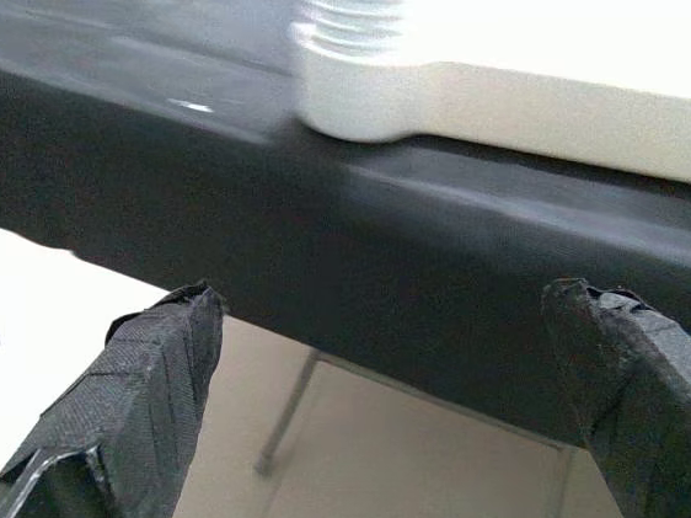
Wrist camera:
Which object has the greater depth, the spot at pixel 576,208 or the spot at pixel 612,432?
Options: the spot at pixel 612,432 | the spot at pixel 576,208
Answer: the spot at pixel 576,208
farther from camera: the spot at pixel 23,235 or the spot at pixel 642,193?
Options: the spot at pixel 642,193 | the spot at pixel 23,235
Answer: the spot at pixel 23,235
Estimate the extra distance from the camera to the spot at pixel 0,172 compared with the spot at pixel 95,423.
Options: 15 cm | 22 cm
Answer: 22 cm
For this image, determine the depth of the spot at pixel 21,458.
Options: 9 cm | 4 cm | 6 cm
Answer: 6 cm
